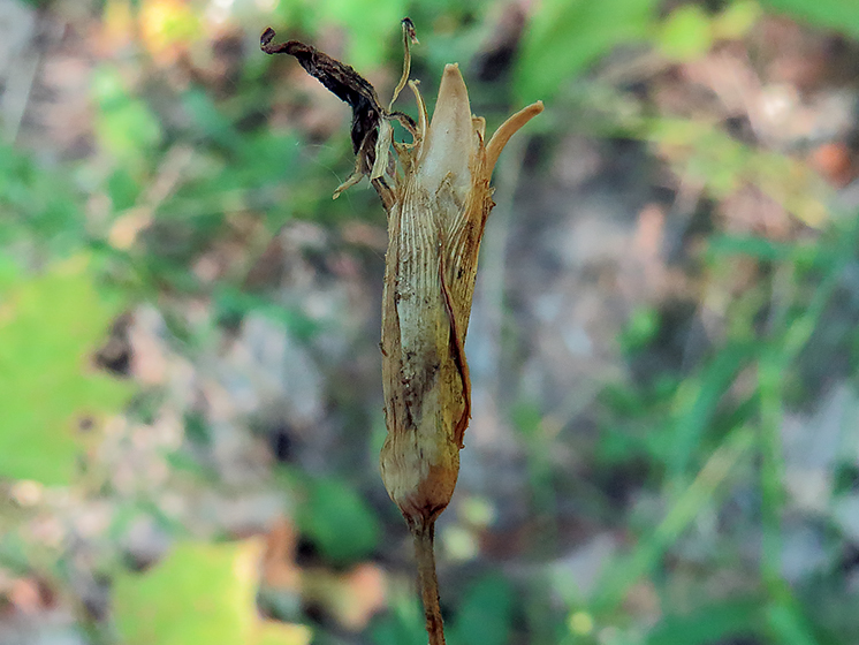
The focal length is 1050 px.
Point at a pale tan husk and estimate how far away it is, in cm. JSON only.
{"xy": [435, 296], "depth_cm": 10.1}
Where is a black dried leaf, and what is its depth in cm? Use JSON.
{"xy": [339, 88], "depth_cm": 10.9}
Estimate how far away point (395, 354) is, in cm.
10.1
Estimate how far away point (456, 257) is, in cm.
10.2
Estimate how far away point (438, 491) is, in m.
0.100
